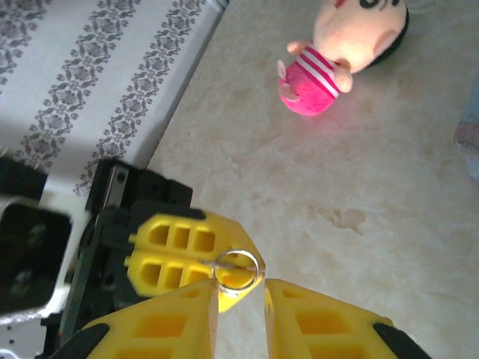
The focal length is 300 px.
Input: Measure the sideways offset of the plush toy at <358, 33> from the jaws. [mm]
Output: 135 millimeters to the right
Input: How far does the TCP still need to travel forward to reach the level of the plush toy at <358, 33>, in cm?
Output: 30.3 centimeters
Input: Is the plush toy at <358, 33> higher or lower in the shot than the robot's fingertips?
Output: higher
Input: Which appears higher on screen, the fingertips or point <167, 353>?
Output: the fingertips
